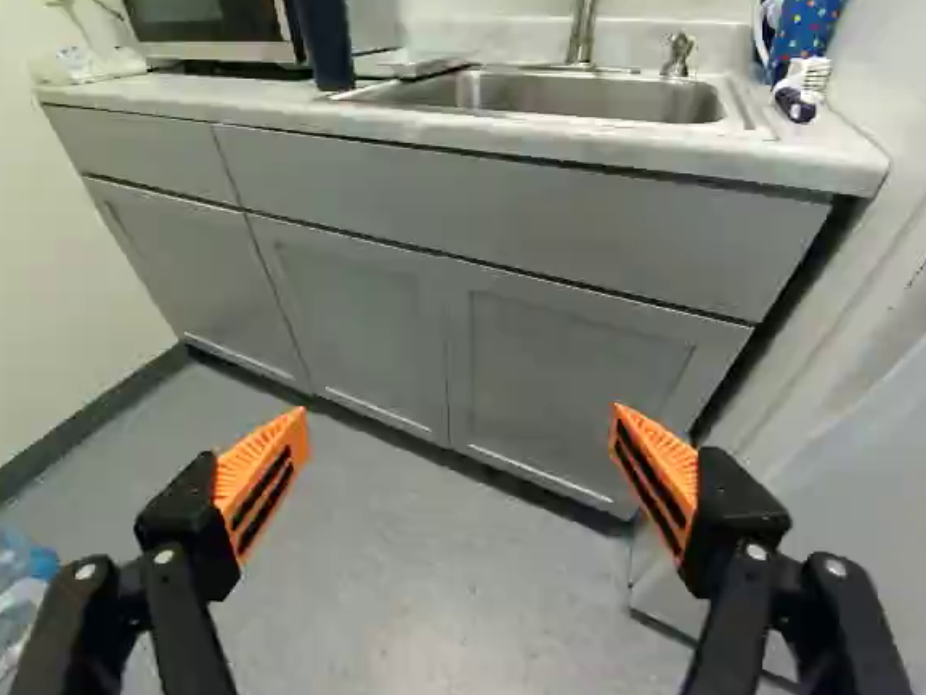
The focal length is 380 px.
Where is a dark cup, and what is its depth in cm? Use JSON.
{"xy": [321, 28], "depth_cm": 57.7}
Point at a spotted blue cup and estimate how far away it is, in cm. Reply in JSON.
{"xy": [809, 21], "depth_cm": 53.9}
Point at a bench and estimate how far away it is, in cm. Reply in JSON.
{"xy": [819, 150], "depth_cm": 34.4}
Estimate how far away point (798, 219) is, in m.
0.368
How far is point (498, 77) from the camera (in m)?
0.798
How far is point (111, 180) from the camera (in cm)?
84.2
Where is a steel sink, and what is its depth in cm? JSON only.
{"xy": [570, 97], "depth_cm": 75.8}
